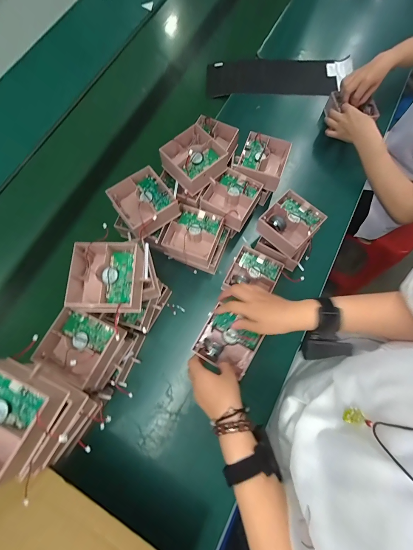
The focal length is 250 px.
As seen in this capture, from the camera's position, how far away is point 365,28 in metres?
0.986

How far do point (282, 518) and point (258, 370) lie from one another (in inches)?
12.82

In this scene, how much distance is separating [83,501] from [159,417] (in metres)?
0.167

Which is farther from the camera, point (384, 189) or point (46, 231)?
point (46, 231)

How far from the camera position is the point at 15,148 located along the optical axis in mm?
779

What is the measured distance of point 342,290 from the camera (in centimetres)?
117.3

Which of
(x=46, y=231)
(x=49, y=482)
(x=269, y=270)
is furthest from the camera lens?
(x=46, y=231)

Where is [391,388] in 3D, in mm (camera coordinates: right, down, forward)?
(179, 110, 245)

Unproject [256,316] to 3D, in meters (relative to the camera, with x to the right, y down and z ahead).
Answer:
(0.081, 0.067, 0.407)

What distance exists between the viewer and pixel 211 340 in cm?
45.2

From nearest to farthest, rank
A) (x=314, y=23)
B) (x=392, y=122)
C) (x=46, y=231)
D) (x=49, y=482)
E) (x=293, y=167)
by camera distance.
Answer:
(x=49, y=482) → (x=293, y=167) → (x=46, y=231) → (x=314, y=23) → (x=392, y=122)

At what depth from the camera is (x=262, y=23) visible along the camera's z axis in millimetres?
1246

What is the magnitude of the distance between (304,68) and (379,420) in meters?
0.927

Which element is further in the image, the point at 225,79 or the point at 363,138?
the point at 225,79

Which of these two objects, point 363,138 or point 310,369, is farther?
point 363,138

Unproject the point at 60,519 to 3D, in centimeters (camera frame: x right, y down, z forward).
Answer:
(-20.0, 33.5, 34.8)

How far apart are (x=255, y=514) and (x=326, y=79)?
3.381ft

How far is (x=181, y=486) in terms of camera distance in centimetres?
49.1

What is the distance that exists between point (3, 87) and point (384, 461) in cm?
110.1

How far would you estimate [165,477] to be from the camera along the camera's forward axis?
1.615ft

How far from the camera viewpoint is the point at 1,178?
0.795 m

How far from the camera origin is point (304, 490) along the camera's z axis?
0.255m

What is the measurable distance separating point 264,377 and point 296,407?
20.2 cm
